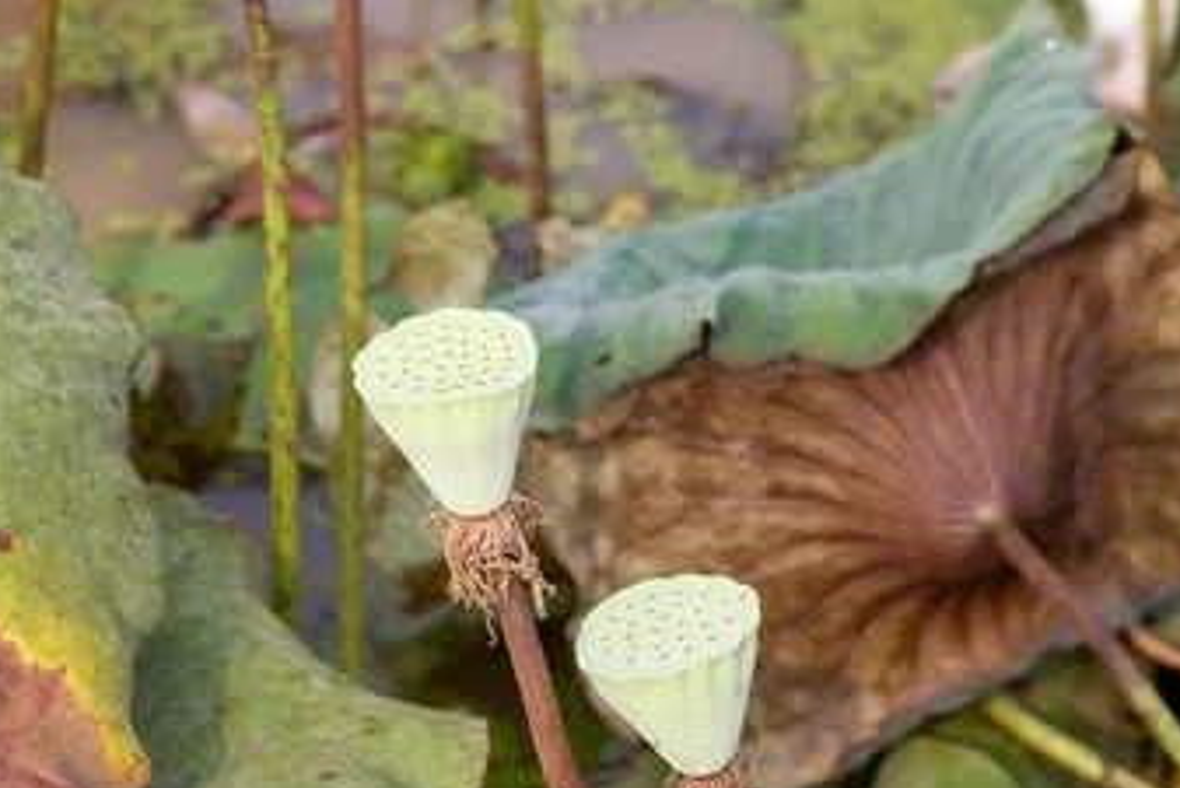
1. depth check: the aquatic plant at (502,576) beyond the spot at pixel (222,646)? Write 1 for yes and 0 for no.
0
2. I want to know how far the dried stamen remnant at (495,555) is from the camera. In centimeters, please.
123.6 cm
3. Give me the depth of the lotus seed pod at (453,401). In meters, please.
1.205 m
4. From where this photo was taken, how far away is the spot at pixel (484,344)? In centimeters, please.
123.5 cm
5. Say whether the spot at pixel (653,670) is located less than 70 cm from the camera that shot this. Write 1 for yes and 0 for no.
0
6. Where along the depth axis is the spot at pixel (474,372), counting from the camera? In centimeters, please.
121.9 cm
